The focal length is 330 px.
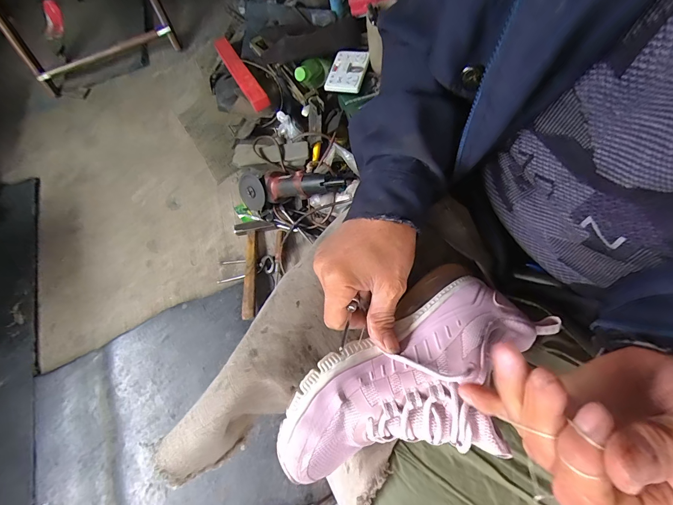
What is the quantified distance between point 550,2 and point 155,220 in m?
0.890

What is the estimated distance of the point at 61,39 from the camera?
961mm

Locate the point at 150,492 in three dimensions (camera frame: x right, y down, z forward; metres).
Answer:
(-0.361, 0.465, 0.643)

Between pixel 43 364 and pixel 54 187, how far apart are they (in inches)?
17.75

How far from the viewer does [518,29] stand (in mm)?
179

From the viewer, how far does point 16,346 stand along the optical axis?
29.81 inches

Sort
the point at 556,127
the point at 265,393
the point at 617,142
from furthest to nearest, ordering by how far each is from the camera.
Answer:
1. the point at 265,393
2. the point at 556,127
3. the point at 617,142

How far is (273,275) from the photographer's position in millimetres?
784

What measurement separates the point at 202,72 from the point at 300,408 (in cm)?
91.7

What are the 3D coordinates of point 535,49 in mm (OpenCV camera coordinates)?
(104, -107, 173)

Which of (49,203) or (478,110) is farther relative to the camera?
(49,203)

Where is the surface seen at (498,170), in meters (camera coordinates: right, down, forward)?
(0.152, -0.078, 0.311)

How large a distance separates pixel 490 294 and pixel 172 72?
98.1 cm

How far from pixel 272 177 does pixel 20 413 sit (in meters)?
0.738

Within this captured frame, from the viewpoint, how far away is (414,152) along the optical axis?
0.279m

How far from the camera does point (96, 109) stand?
2.964ft

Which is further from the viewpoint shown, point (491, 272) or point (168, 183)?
point (168, 183)

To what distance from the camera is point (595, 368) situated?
0.213m

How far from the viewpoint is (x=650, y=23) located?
14.9 cm

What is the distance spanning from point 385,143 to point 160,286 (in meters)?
0.717

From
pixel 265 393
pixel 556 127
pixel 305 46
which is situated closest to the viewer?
pixel 556 127

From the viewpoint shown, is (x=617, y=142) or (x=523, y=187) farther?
(x=523, y=187)

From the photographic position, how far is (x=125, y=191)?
87.2 cm
